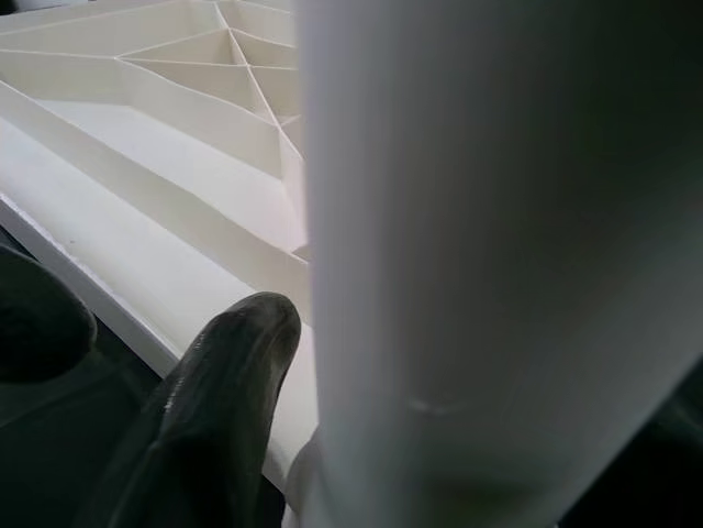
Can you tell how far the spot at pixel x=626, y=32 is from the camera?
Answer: Somewhere near 82 millimeters.
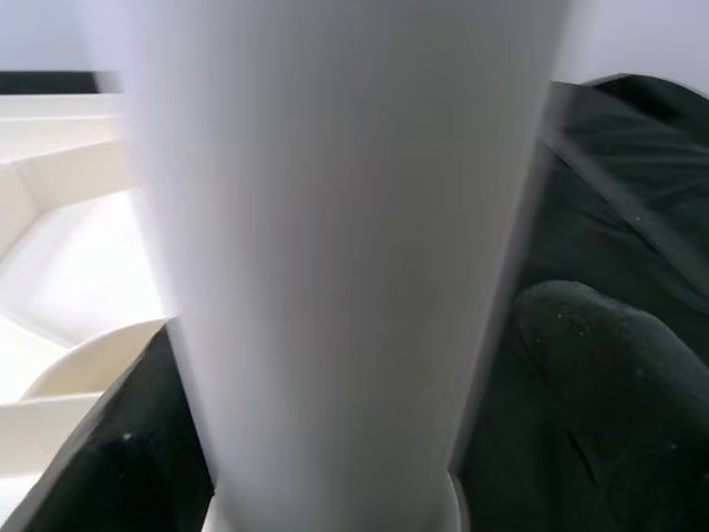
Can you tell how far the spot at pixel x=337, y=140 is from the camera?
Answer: Somewhere near 45 millimeters.
